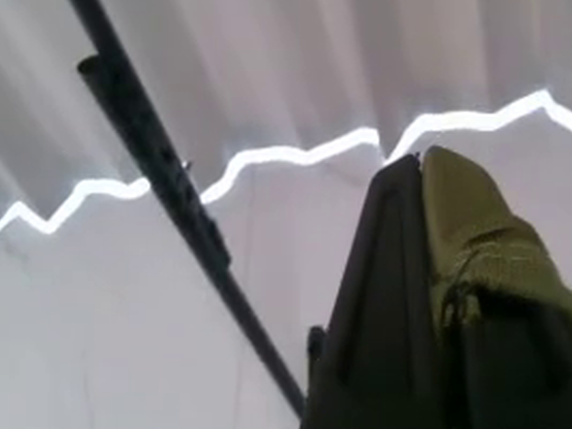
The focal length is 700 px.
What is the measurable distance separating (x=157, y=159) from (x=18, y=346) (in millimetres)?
919

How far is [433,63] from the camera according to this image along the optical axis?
1.384 meters

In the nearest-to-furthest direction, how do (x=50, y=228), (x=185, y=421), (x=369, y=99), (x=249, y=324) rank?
(x=249, y=324) → (x=185, y=421) → (x=369, y=99) → (x=50, y=228)

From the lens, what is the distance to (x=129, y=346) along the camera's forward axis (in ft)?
4.446

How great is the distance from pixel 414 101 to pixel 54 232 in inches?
34.14

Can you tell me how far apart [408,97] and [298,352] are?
58.2cm

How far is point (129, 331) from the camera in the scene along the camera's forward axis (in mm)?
1379

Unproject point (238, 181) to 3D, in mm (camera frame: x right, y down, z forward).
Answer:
(-99, -75, 1579)

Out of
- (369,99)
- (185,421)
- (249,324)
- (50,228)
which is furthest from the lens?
(50,228)

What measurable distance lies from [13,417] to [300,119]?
799mm

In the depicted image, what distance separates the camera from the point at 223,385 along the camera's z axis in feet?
4.041

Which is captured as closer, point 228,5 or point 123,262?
point 228,5

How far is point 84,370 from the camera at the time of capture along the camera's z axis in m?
1.347

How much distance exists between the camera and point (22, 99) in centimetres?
151.0

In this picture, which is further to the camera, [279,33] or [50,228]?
[50,228]

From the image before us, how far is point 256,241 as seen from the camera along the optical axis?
56.78 inches

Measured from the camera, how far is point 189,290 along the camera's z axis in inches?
55.13

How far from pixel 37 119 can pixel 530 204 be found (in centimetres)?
104.9

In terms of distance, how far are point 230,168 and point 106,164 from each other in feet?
0.940

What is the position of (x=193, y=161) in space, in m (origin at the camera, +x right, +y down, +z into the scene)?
(-0.193, -0.114, 1.528)

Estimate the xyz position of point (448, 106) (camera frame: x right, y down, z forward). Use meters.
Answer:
(0.357, -0.235, 1.464)

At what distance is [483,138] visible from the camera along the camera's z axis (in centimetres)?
143.8

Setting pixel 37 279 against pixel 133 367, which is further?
pixel 37 279
